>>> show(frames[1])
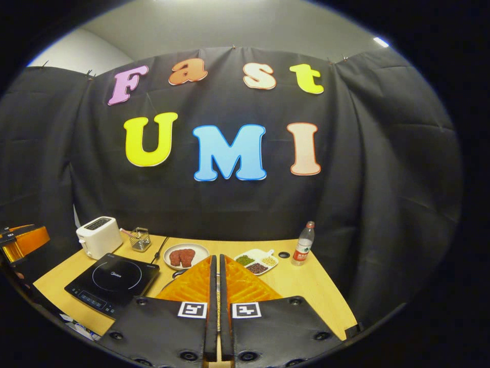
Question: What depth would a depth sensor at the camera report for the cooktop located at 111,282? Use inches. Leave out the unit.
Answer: 12.0

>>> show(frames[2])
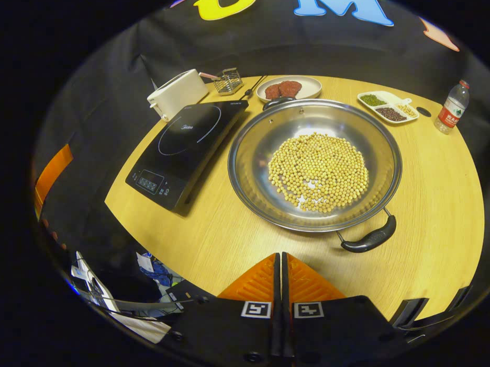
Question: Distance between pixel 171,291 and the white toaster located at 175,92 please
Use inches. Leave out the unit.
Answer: 40.8

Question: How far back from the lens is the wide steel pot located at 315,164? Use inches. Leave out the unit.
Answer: 11.1

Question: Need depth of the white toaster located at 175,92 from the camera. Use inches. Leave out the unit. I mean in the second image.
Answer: 19.5

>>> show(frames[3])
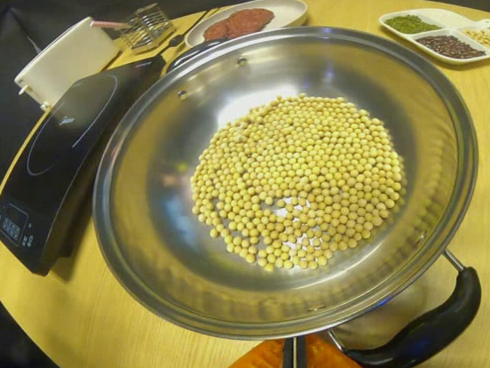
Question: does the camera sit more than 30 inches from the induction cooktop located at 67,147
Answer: no

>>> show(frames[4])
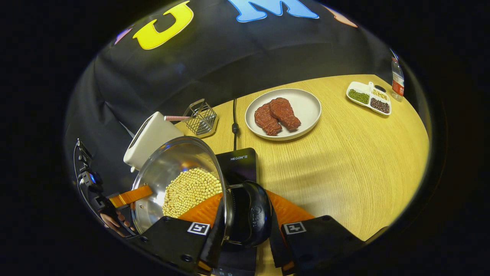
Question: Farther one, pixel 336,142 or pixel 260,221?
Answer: pixel 336,142

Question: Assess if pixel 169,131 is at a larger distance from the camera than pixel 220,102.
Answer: no

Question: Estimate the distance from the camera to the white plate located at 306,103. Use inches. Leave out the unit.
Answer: 12.1

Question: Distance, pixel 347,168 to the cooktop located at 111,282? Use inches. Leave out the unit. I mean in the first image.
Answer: 47.9

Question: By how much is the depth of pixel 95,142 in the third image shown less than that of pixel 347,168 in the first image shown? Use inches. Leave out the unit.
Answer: 19.1

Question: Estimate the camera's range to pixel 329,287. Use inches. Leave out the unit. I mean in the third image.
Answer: 5.8

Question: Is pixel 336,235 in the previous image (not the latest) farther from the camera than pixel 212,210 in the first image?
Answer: no

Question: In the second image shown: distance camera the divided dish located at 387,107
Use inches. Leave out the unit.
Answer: 11.3

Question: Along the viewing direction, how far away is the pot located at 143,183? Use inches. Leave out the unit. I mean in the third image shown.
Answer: 8.5

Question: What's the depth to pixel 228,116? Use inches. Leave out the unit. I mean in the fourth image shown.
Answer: 16.7

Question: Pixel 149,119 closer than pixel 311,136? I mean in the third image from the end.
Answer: no

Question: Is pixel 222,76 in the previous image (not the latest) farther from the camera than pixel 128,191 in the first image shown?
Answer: no

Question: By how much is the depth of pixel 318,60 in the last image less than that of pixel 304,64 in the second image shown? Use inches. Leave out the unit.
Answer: 6.1

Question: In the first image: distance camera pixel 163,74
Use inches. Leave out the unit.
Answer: 26.0

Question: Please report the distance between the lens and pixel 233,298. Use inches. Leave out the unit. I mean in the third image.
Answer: 6.1

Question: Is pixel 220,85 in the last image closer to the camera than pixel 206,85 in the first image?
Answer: yes

